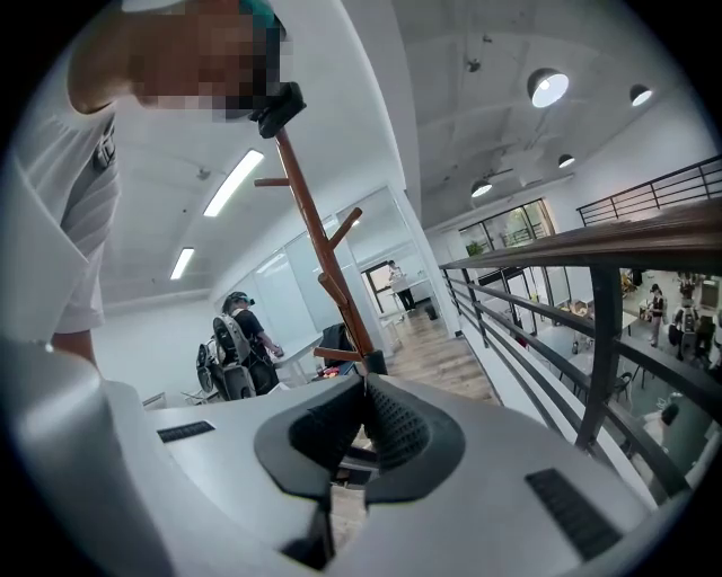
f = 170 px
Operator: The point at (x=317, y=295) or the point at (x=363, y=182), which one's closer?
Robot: The point at (x=363, y=182)
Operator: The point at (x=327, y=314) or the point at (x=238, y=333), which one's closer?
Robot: The point at (x=238, y=333)
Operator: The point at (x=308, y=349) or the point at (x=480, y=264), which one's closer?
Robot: The point at (x=480, y=264)
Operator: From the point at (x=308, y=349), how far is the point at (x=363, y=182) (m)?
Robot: About 2.52 metres
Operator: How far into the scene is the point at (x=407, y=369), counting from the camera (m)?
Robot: About 2.00 metres
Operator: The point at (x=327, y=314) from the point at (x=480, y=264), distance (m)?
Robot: About 2.38 metres
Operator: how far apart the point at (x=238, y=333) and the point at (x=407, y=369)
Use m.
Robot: About 1.89 metres
